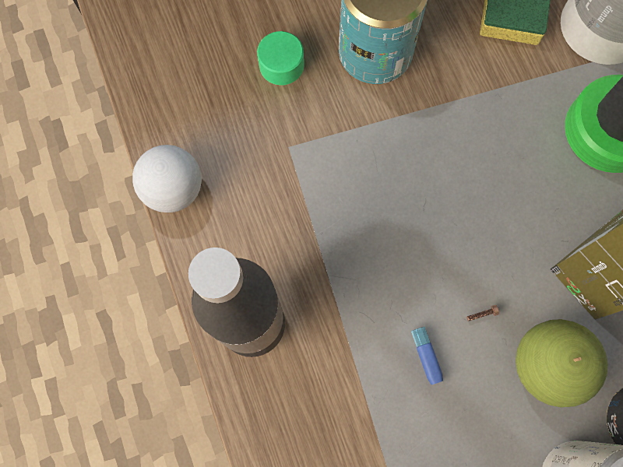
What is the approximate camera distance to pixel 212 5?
2.300ft

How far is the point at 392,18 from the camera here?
22.49 inches

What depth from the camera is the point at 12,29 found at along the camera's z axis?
1.421m

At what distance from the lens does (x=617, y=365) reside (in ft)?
1.973

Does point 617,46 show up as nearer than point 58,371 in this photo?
Yes

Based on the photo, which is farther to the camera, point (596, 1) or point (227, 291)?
point (596, 1)

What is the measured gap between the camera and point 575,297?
0.615 metres

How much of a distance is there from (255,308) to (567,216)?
336 millimetres

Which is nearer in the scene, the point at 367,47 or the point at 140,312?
the point at 367,47

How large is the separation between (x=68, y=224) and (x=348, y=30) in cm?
88.0

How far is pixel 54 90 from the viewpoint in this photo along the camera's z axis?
1.384 m

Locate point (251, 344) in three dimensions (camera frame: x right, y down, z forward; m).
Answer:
(-0.045, 0.084, 0.514)

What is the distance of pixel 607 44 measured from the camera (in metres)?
0.645

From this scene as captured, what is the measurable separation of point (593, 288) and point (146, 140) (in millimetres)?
431

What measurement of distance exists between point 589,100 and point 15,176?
1.098 meters

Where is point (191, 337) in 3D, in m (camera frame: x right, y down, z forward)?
(-0.109, 0.094, 0.615)

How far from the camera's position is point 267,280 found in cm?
47.9

